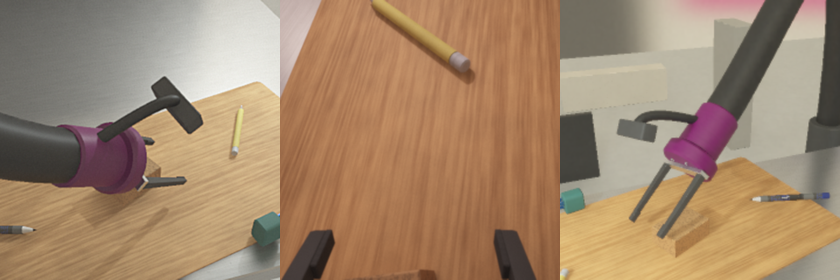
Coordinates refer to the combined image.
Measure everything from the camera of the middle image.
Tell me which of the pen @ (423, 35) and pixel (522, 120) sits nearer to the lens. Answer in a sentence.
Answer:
Between pixel (522, 120) and the pen @ (423, 35), the nearer to the camera turns out to be pixel (522, 120).
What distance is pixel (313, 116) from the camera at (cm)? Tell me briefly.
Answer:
Pixel (313, 116) lies at roughly 20.3 centimetres from the camera.
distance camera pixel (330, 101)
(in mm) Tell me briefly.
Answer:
The distance from the camera to pixel (330, 101) is 205 millimetres.
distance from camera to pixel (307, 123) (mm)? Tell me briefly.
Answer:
Pixel (307, 123) has a depth from the camera of 202 millimetres.
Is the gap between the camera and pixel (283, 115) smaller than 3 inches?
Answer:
no
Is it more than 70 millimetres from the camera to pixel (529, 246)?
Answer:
yes
